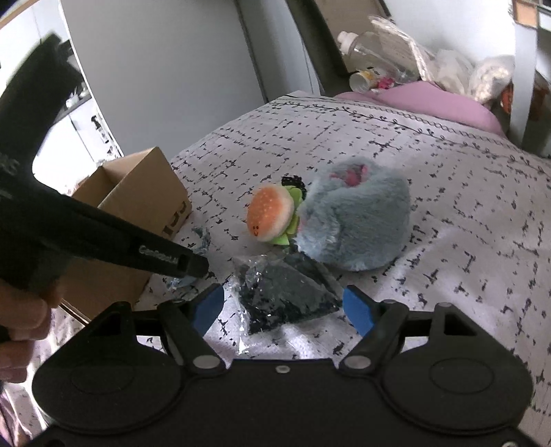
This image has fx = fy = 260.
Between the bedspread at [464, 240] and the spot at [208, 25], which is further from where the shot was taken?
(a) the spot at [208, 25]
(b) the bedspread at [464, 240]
(a) the spot at [208, 25]
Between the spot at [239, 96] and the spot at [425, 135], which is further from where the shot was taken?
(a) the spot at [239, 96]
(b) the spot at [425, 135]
(a) the spot at [239, 96]
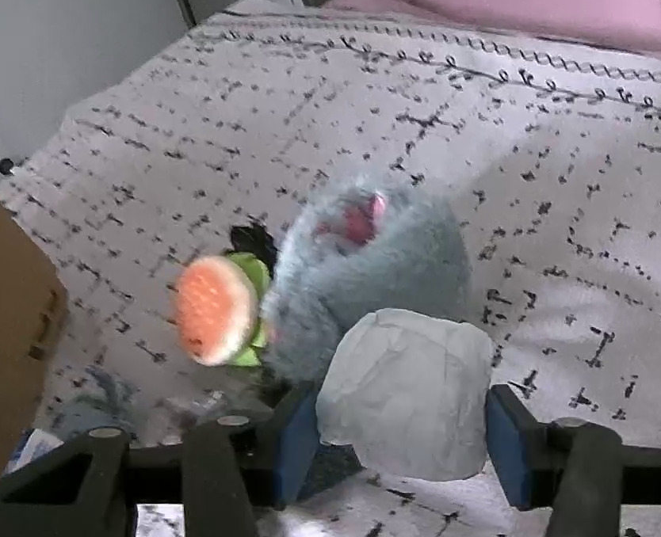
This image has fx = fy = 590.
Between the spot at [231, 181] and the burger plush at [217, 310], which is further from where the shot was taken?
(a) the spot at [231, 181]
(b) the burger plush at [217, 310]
(a) the spot at [231, 181]
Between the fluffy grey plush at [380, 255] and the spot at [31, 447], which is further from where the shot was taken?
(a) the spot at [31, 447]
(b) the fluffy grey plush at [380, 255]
(a) the spot at [31, 447]
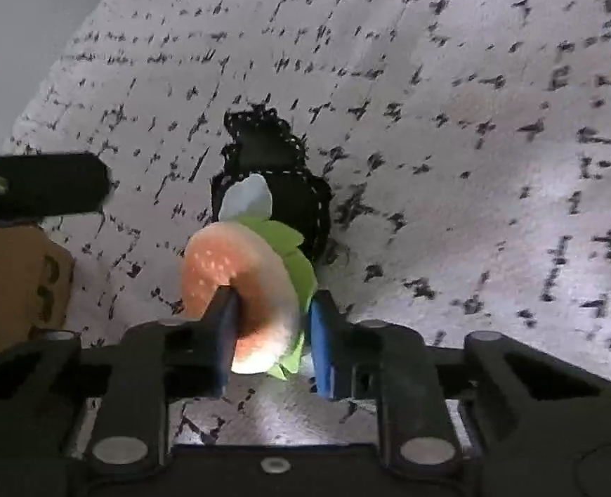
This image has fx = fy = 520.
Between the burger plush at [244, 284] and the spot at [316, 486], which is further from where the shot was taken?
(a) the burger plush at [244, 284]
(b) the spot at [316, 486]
(a) the burger plush at [244, 284]
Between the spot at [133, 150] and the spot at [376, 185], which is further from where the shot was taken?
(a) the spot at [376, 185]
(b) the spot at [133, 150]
(b) the spot at [133, 150]
